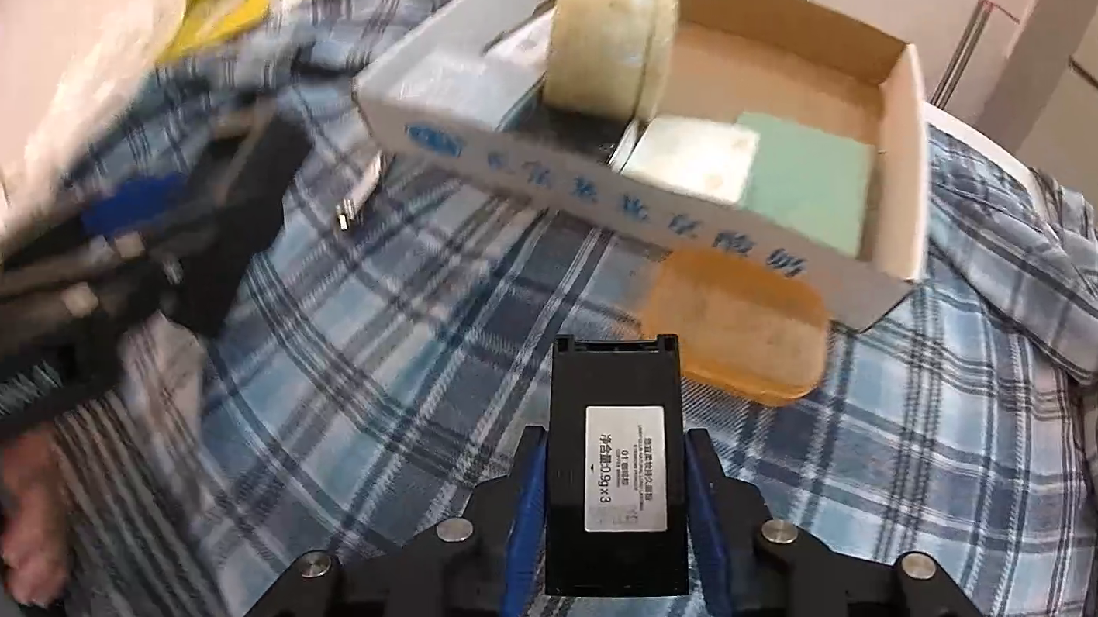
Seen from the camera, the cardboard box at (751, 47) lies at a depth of 25.0cm.
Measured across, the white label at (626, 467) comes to 2.0cm.
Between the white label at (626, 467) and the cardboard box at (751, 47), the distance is 25.7cm.
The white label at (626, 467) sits 11.5cm from the camera.
